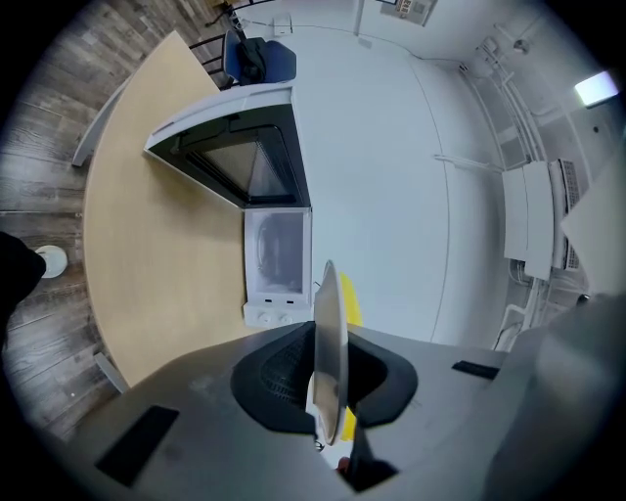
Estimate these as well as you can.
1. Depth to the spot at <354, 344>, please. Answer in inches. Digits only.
2.9
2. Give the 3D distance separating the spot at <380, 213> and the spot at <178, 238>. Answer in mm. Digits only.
1033
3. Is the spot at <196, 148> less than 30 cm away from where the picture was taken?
yes
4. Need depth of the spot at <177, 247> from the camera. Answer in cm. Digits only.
22.0
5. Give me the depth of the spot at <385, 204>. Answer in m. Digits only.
0.939
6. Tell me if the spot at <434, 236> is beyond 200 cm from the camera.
no
